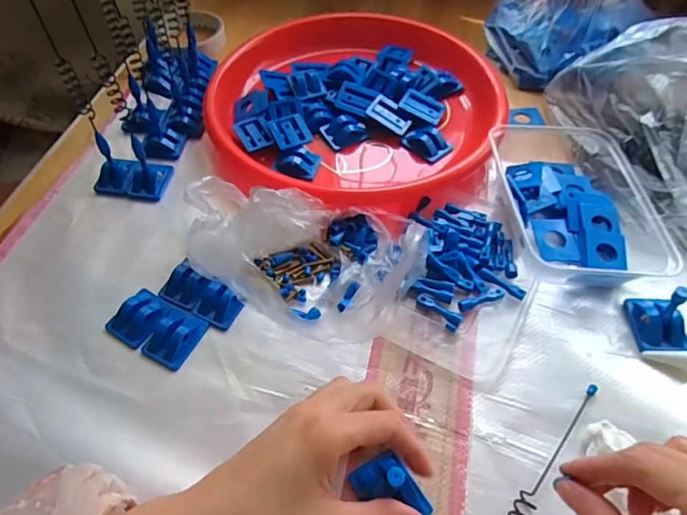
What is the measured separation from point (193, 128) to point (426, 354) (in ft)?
1.13

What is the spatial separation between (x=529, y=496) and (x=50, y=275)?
0.40m

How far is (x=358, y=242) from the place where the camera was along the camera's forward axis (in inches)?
16.60

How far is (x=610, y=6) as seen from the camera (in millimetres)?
532

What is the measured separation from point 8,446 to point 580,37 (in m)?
0.64

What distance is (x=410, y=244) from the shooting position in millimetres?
330

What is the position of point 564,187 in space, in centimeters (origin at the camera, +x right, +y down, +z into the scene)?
(19.7, -6.3, 46.4)

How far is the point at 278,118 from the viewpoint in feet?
1.66

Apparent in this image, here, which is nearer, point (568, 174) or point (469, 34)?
point (568, 174)

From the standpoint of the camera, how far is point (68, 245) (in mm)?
424

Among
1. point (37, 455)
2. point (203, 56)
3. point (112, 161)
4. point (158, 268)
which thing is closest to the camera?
point (37, 455)

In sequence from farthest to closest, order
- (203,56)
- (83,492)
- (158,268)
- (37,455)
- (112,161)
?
1. (203,56)
2. (112,161)
3. (158,268)
4. (37,455)
5. (83,492)

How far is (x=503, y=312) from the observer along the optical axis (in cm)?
39.7

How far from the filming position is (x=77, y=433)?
333 mm

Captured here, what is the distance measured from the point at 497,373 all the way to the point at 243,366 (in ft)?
0.60

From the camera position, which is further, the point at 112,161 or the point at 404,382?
the point at 112,161

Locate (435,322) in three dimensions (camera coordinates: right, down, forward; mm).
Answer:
(69, 50, 387)

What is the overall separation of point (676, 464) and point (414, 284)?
0.634 ft

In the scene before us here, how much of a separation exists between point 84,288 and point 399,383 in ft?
0.87

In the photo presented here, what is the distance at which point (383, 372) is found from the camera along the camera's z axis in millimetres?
363

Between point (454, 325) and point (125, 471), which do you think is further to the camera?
point (454, 325)

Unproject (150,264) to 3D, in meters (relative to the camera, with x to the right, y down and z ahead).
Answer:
(-0.166, 0.006, 0.412)

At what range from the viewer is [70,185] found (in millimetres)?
465
